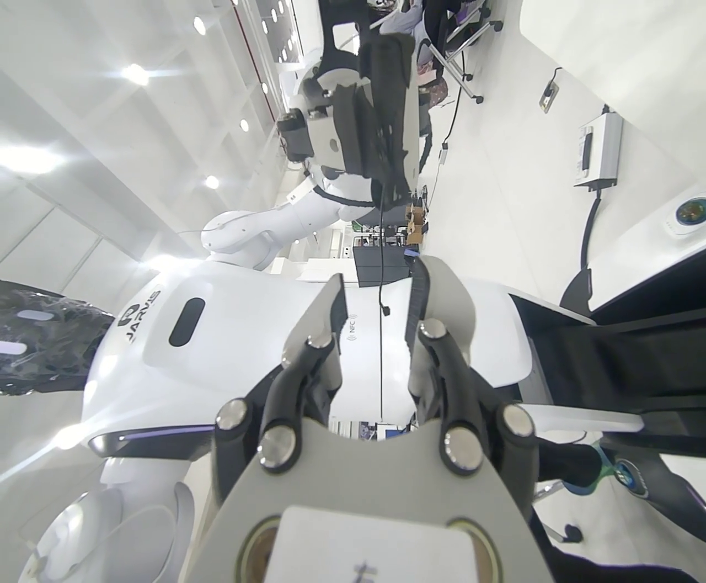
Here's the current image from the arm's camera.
The point at (462, 176) has a depth from the camera of 8.9 feet.
When the point at (219, 228) and the point at (153, 164) are compared by distance to the camera, the closer is the point at (219, 228).
The scene depth at the point at (152, 523) is 1.0 feet.
